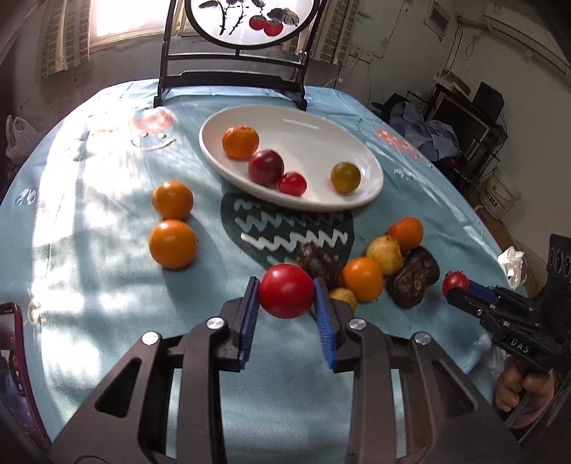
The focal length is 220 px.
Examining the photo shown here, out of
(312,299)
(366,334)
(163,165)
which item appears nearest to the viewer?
(366,334)

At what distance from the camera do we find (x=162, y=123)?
0.299 m

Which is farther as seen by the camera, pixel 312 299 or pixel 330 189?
pixel 330 189

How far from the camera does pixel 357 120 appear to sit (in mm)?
501

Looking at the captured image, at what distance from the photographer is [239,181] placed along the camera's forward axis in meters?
0.197

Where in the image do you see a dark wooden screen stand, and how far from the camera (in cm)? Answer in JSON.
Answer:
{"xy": [232, 75], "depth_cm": 42.4}

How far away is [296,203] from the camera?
0.653 ft

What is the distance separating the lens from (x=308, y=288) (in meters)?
0.109

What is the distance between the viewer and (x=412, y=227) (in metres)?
0.213

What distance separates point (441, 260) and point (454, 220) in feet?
0.378

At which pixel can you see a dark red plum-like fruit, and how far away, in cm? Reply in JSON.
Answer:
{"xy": [266, 168], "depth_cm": 22.1}

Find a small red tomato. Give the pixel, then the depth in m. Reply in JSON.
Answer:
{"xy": [292, 184], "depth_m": 0.221}

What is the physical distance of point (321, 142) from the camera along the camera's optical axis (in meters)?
0.354

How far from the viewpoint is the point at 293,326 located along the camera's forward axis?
0.153 meters

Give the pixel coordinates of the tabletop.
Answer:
(89,286)

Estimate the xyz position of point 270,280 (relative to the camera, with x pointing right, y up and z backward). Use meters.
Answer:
(-0.008, -0.027, -0.109)

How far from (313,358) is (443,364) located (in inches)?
4.39

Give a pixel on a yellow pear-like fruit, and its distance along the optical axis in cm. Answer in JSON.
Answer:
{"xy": [384, 254], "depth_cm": 18.8}

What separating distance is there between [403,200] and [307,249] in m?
0.228

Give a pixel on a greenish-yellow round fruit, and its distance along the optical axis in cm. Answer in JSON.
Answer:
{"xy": [345, 177], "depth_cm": 24.8}

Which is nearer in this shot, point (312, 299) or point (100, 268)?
point (312, 299)

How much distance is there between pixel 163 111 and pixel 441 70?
5.552ft

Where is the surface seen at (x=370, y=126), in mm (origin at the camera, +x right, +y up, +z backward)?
(220, 258, -495)
